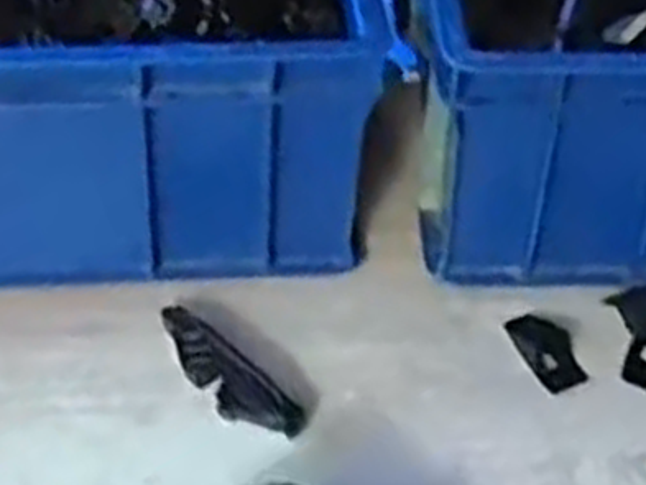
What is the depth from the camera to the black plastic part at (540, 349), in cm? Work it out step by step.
Opposite edges: (524, 315), (572, 387)
True span across the line of sight ≈ 3.7 cm
Apparent span = sqrt((572 - 524)^2 + (387 - 315)^2) = 87 px
Focal length ≈ 1270 px
Depth = focal length * true span / apparent span = 1270 * 3.7 / 87 = 54.0 cm
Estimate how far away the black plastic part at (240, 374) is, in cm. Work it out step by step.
Opposite edges: (161, 310), (294, 436)
True span across the line of sight ≈ 7.3 cm
Apparent span = sqrt((294 - 161)^2 + (436 - 310)^2) = 183 px
Depth = focal length * true span / apparent span = 1270 * 7.3 / 183 = 50.7 cm
